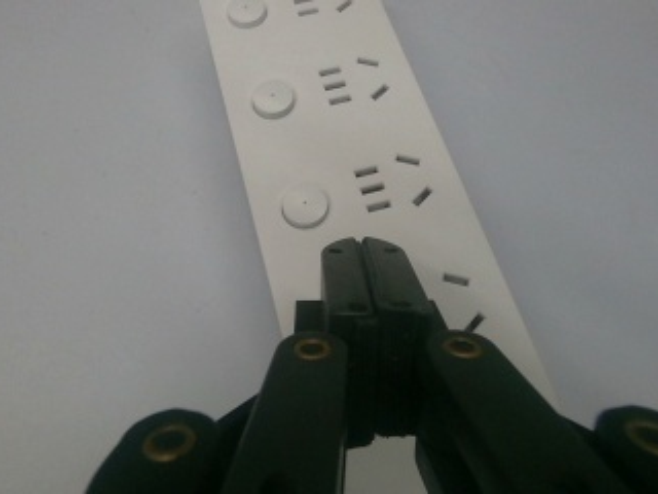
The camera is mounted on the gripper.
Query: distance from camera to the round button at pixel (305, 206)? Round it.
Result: About 0.14 m.
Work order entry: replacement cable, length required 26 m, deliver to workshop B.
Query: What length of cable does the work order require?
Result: 26 m
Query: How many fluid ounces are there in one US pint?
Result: There are 16 US fluid ounces in one US pint.
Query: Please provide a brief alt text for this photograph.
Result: Black gripper above a white power strip
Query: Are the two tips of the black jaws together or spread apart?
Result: Together
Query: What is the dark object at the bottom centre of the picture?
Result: A robotic gripper
